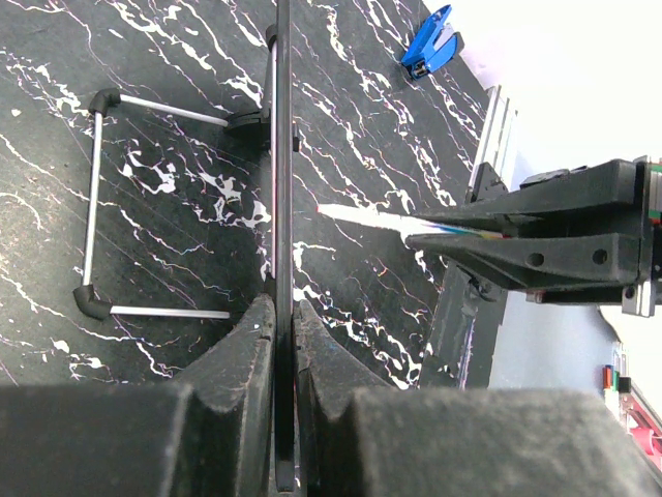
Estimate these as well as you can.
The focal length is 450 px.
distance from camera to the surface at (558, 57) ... 71 cm
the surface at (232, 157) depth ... 36 cm
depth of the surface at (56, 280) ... 25 cm
